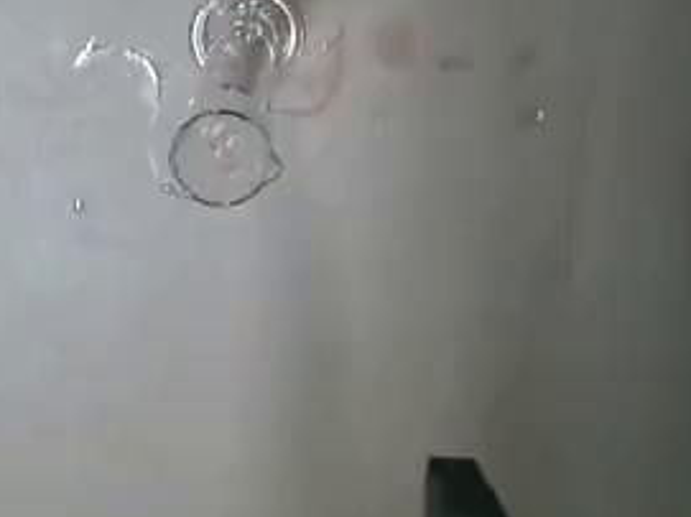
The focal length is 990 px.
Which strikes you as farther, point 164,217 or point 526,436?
point 526,436

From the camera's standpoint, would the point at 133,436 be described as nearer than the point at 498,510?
No

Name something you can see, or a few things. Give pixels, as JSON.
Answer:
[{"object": "graduated cylinder", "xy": [230, 75]}]

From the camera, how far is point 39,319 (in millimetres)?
561

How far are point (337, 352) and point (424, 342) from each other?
0.05 meters

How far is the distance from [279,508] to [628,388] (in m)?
0.21

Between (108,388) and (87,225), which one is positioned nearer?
(87,225)

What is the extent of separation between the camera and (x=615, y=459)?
618 mm

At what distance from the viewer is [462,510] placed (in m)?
0.13

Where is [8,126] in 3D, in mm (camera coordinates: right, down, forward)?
(-184, -72, 519)

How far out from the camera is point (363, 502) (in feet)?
2.03

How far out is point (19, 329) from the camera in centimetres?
56.3

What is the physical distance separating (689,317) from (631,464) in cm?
9.6

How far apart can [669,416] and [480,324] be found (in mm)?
123

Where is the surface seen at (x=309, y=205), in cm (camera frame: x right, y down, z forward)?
(-2.1, -3.0, 54.8)

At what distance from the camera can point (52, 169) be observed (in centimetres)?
52.9

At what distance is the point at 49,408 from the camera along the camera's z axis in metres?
0.58

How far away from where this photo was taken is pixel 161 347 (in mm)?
573
